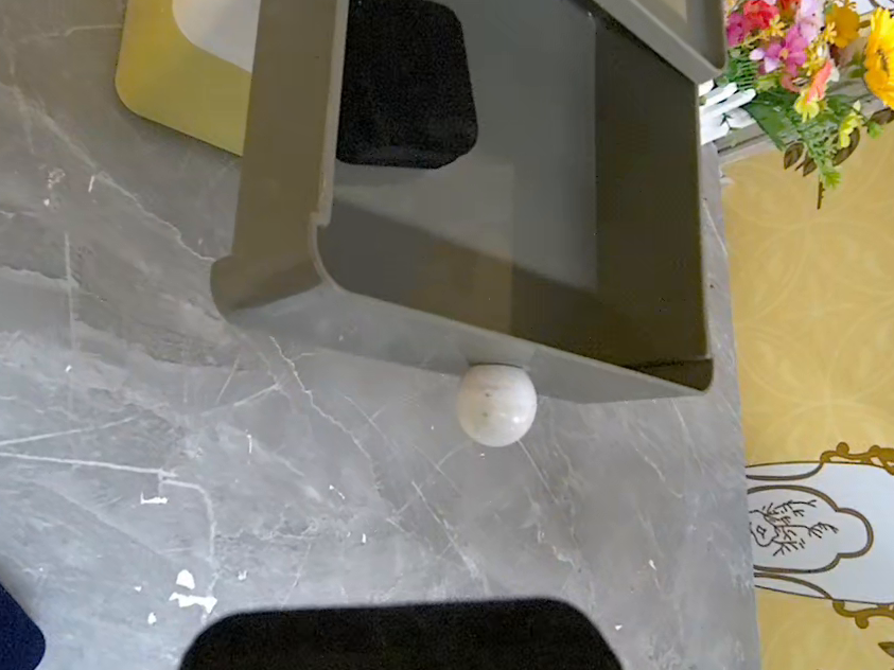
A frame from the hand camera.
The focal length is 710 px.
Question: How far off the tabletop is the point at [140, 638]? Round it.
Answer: Approximately 0 centimeters.

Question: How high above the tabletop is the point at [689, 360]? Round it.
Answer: Approximately 19 centimeters.

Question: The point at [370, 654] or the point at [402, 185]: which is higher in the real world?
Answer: The point at [370, 654].

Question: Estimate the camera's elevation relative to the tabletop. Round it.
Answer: Approximately 34 centimeters.

